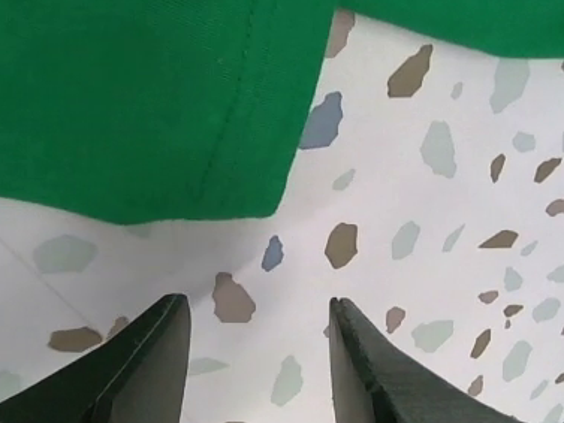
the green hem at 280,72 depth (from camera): 147mm
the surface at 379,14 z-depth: 153mm
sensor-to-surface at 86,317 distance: 161mm
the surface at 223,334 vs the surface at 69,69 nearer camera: the surface at 69,69
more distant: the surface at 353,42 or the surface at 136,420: the surface at 353,42
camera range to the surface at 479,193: 205mm
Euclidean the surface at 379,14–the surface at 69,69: 79mm
